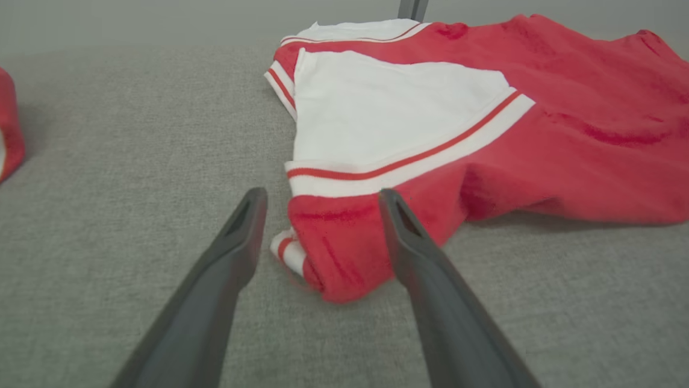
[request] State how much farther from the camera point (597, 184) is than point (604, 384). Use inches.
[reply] about 2.0 inches
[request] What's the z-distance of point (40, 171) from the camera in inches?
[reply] about 5.9 inches
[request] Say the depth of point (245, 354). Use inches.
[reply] about 4.2 inches
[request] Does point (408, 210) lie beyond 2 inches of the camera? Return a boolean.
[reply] true
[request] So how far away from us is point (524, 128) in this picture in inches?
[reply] about 7.2 inches
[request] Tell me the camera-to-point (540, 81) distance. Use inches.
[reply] about 9.0 inches
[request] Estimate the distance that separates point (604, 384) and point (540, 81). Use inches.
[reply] about 8.1 inches
